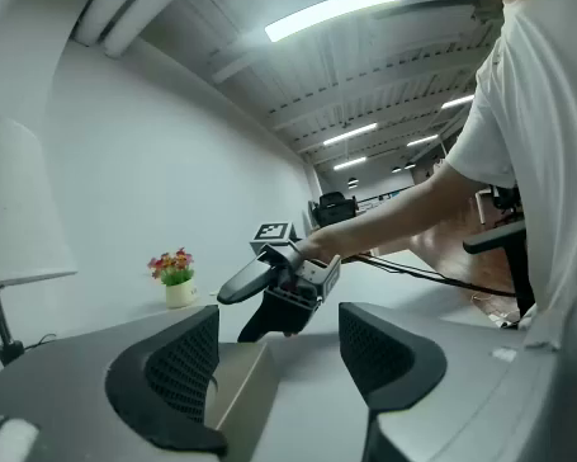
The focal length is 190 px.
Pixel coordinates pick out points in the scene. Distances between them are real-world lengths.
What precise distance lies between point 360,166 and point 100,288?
5.061 metres

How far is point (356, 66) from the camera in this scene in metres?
2.025

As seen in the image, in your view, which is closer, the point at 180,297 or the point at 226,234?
the point at 180,297

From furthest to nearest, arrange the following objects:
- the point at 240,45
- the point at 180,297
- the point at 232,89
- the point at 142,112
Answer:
1. the point at 232,89
2. the point at 240,45
3. the point at 142,112
4. the point at 180,297

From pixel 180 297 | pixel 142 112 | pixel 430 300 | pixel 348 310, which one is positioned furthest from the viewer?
pixel 142 112

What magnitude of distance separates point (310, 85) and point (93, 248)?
10.294ft

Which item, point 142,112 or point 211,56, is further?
point 211,56

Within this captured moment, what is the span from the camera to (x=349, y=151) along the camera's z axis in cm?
442.6

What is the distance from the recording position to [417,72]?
6.713ft

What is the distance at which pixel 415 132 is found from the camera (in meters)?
4.095

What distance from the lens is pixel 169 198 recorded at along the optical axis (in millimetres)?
1136

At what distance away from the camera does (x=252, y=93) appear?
7.491 ft

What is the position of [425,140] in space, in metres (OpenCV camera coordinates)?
(3.588, -2.214, 4.089)

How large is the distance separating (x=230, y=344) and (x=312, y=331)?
160 mm

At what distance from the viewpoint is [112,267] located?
735mm

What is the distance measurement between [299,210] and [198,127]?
92.78 inches

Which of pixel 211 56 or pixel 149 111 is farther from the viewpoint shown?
pixel 211 56

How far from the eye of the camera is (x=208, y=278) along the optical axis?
4.408 ft

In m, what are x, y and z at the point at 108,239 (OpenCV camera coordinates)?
(-0.902, 0.070, 0.739)

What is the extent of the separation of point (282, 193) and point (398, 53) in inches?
108.34

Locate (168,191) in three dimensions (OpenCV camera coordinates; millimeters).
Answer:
(-817, -258, 1134)

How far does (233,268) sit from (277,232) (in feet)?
4.689

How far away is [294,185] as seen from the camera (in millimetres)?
3558
